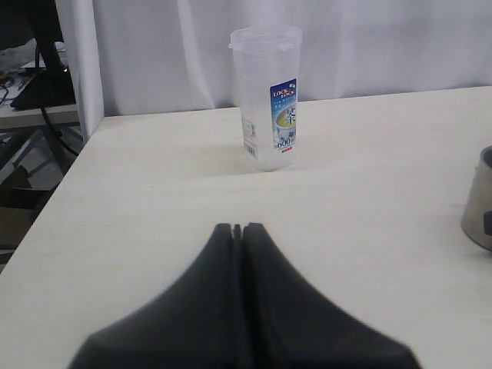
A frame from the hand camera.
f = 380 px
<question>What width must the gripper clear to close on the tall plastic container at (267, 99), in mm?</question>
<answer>73 mm.</answer>
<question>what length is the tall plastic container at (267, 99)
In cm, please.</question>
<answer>17.9 cm.</answer>
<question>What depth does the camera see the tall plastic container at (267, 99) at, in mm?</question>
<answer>438 mm.</answer>
